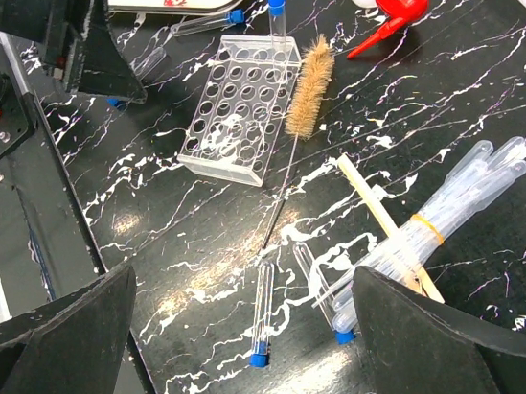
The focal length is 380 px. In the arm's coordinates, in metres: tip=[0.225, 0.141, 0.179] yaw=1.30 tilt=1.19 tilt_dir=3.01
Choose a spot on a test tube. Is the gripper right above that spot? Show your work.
Test tube: pixel (259, 359)
Spot straight below the gripper: (313, 307)
Gap right in the picture ≈ -0.044 m
Gap up in the picture ≈ -0.040 m
Picture right, in the arm's axes = (cos(yaw), sin(yaw)) = (cos(1.30), sin(1.30)) = (0.267, 0.964)
Picture up, in the arm's axes = (-sin(yaw), cos(yaw)) = (-0.964, 0.267)
Move = gap right × picture right + gap up × picture up = -0.044 × (0.267, 0.964) + (-0.040) × (-0.964, 0.267) = (0.027, -0.053) m
Goal = tip + move = (0.225, 0.141) + (0.027, -0.053) = (0.252, 0.088) m
Distance to move = √(0.027² + (-0.053)²) = 0.059 m
Lined up (within 0.02 m)? 0.059 ≥ 0.02, so no
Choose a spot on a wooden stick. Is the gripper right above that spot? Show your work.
Wooden stick: pixel (359, 183)
Spot straight below the gripper: (313, 307)
Gap right in the picture ≈ 0.045 m
Gap up in the picture ≈ 0.096 m
Picture right, in the arm's axes = (cos(yaw), sin(yaw)) = (cos(1.30), sin(1.30)) = (0.267, 0.964)
Picture up, in the arm's axes = (-sin(yaw), cos(yaw)) = (-0.964, 0.267)
Move = gap right × picture right + gap up × picture up = 0.045 × (0.267, 0.964) + 0.096 × (-0.964, 0.267) = (-0.081, 0.069) m
Goal = tip + move = (0.225, 0.141) + (-0.081, 0.069) = (0.144, 0.210) m
Distance to move = √((-0.081)² + 0.069²) = 0.106 m
Lined up (within 0.02 m)? 0.106 ≥ 0.02, so no
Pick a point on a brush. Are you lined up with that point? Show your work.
Brush: pixel (318, 62)
Spot straight below the gripper: (313, 307)
Gap right in the picture ≈ 0.021 m
Gap up in the picture ≈ 0.213 m
Picture right, in the arm's axes = (cos(yaw), sin(yaw)) = (cos(1.30), sin(1.30)) = (0.267, 0.964)
Picture up, in the arm's axes = (-sin(yaw), cos(yaw)) = (-0.964, 0.267)
Move = gap right × picture right + gap up × picture up = 0.021 × (0.267, 0.964) + 0.213 × (-0.964, 0.267) = (-0.200, 0.077) m
Goal = tip + move = (0.225, 0.141) + (-0.200, 0.077) = (0.025, 0.218) m
Distance to move = √((-0.200)² + 0.077²) = 0.214 m
Lined up (within 0.02 m)? 0.214 ≥ 0.02, so no
